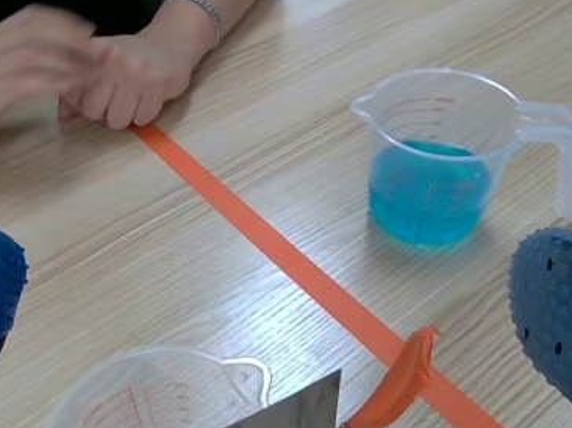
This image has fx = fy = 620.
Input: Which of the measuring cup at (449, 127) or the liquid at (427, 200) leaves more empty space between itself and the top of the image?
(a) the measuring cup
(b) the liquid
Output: b
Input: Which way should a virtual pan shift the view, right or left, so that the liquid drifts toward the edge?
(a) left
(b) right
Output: a
